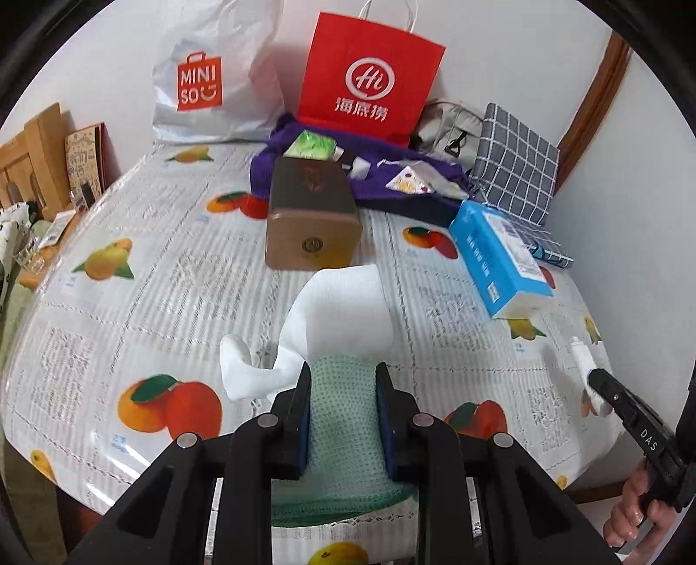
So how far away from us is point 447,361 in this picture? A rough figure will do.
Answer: 23 centimetres
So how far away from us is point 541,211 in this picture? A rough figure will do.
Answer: 48 centimetres
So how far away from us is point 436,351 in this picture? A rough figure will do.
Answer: 23 centimetres
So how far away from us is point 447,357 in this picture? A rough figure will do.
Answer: 23 centimetres
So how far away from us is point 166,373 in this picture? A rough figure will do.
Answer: 16 centimetres
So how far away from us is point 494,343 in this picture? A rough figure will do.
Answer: 26 centimetres
